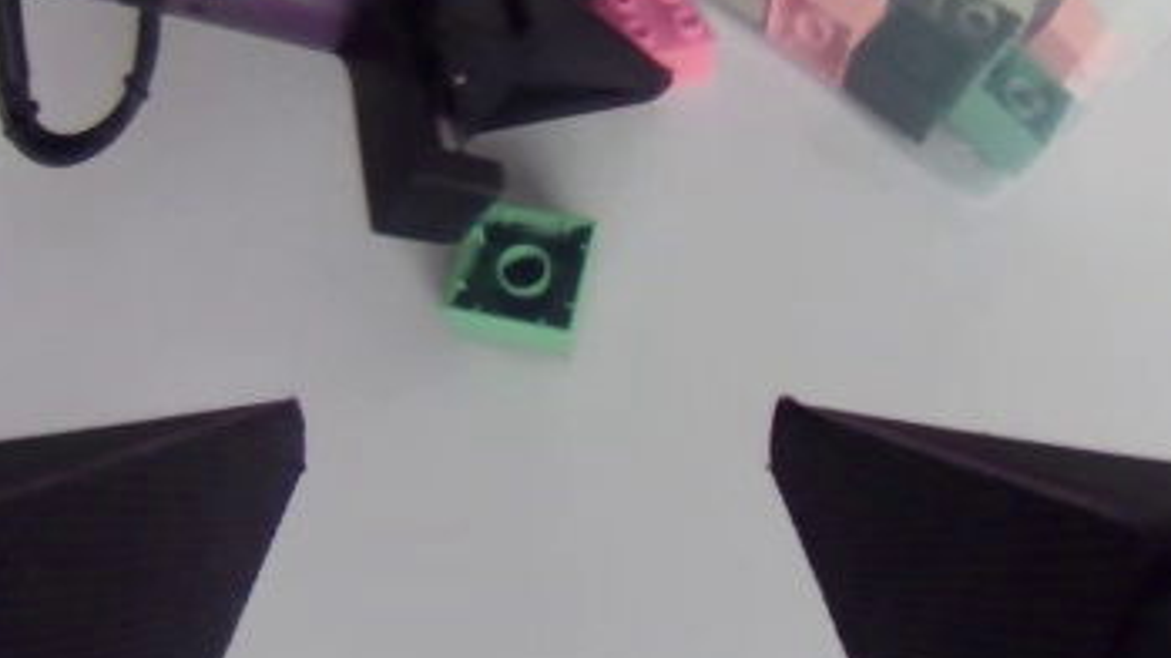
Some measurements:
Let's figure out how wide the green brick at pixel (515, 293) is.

Approximately 3.2 centimetres.

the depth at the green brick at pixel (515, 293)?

Approximately 18.5 centimetres.

